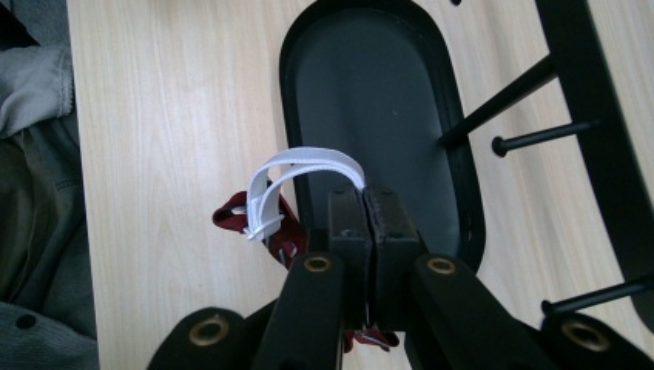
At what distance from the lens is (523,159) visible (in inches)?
12.55

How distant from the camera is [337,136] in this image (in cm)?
31.7

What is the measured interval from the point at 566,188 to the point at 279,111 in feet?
0.928

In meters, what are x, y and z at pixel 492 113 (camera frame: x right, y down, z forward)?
(0.109, -0.047, 0.219)

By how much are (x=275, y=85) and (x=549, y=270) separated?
31.1 centimetres

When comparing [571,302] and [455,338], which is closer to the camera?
[455,338]

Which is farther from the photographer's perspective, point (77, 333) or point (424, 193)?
point (77, 333)

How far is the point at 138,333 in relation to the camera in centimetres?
29.5

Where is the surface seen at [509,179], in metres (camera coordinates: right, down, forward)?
(0.174, -0.005, 0.316)

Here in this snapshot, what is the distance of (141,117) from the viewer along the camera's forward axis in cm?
32.1

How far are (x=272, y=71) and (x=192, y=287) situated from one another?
216mm

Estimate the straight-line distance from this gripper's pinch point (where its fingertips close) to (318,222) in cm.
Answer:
19.7

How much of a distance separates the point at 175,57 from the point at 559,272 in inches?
16.47

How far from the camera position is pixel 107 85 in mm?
325

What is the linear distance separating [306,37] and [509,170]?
235mm

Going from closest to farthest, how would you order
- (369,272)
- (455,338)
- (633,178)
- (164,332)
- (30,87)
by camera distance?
(455,338)
(369,272)
(633,178)
(164,332)
(30,87)

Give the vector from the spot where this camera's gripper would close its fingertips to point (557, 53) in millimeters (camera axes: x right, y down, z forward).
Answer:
(91, -63, 31)

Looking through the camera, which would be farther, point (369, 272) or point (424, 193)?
point (424, 193)

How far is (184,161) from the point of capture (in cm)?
31.6

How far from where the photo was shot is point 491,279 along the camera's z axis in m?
0.305

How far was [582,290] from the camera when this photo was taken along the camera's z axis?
0.999 feet

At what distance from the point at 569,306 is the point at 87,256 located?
1.553ft

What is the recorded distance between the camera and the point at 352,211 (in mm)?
88

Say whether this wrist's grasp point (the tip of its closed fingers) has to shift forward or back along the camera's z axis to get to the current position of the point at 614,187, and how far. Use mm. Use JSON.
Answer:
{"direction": "forward", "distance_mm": 20}

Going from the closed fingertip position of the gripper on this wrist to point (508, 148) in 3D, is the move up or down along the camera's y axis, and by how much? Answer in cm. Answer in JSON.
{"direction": "up", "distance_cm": 2.1}

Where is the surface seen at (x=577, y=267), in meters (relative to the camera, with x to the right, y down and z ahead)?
(0.232, 0.077, 0.307)

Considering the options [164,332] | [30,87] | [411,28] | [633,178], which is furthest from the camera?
[30,87]
